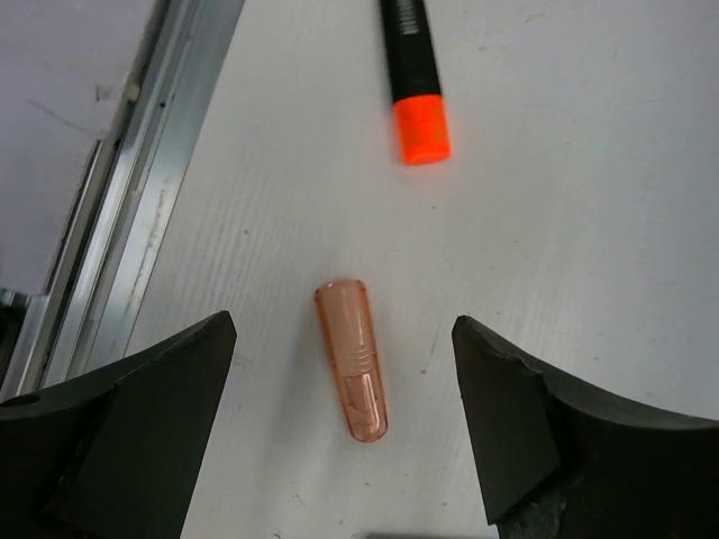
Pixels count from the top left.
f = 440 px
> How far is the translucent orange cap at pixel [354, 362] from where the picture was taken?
0.220 meters
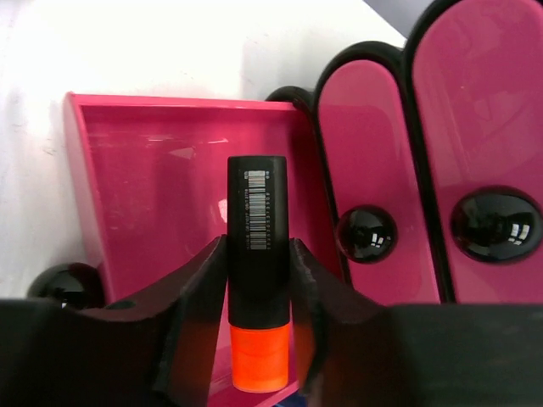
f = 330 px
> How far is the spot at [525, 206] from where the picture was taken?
0.115 meters
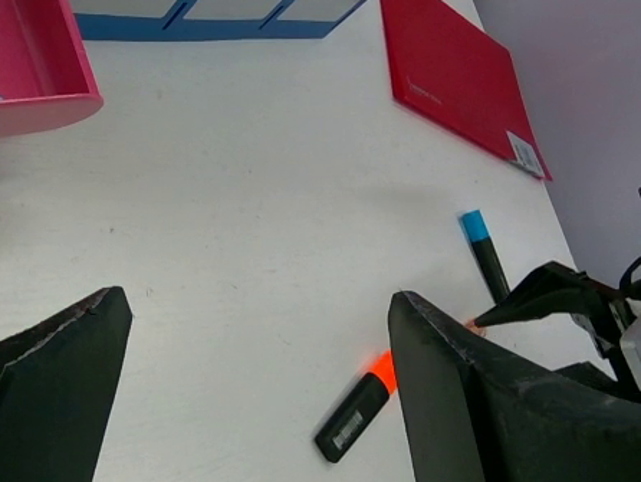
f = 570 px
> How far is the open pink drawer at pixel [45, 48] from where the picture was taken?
0.275 meters
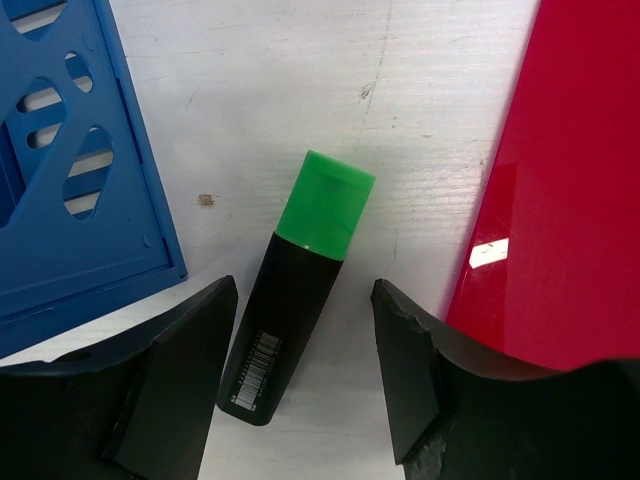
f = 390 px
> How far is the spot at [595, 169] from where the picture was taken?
0.134 meters
